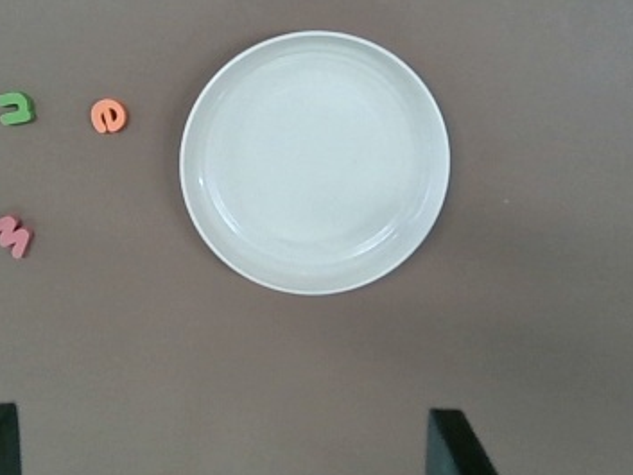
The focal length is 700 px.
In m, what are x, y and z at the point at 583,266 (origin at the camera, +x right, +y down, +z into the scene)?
(0.212, 0.022, 0.568)

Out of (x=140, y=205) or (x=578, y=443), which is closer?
(x=140, y=205)

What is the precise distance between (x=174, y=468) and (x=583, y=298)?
1.215ft

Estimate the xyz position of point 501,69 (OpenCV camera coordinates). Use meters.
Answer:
(0.138, -0.126, 0.517)

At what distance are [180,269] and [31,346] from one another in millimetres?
143

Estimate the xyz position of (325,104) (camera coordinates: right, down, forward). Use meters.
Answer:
(0.006, -0.099, 0.513)

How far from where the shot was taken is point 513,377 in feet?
1.955

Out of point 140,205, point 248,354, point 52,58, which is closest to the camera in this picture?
point 52,58

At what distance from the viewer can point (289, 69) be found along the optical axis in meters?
0.502

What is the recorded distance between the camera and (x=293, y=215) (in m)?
0.540

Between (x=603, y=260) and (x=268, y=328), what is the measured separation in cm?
27.3

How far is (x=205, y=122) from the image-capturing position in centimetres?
50.3

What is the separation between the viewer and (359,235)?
547mm

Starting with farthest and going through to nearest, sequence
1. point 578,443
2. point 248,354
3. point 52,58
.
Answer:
1. point 578,443
2. point 248,354
3. point 52,58

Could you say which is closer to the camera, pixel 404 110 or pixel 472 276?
pixel 404 110

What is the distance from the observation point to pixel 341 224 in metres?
0.544

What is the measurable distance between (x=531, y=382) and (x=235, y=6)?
387 mm

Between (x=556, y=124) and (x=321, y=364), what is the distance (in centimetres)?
26.6

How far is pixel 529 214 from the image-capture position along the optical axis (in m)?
0.553

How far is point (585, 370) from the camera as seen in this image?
1.957 ft

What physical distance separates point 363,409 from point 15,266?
1.014 feet

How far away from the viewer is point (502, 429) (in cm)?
61.0

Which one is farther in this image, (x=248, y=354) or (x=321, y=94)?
(x=248, y=354)
